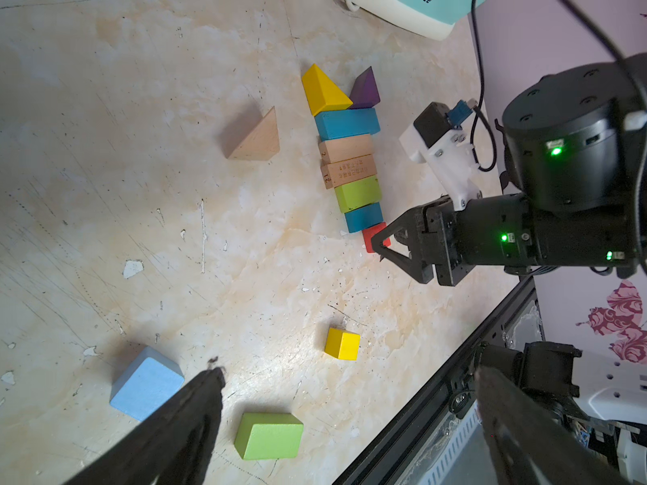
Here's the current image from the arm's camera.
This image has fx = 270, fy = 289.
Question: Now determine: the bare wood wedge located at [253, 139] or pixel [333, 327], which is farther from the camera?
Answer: pixel [333, 327]

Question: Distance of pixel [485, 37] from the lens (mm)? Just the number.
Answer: 579

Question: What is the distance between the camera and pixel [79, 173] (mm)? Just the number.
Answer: 198

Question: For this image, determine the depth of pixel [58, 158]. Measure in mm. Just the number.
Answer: 192

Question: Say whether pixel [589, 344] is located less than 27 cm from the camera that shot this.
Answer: No.

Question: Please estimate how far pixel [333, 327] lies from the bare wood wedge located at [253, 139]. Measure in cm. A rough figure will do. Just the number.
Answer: 20

